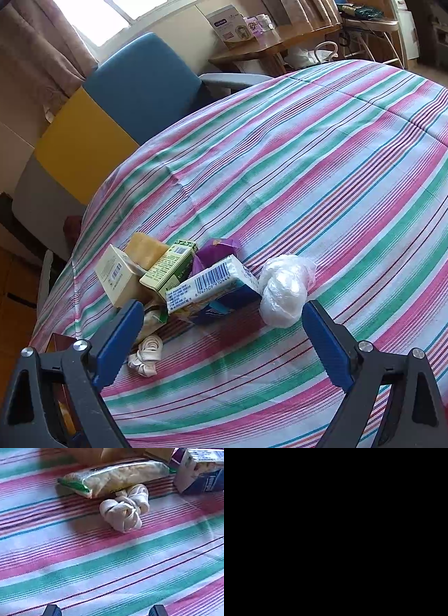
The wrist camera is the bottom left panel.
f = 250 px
I'm wondering whether the noodle packet near (115, 476) is less wide than 5cm. Format: JSON
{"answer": true}
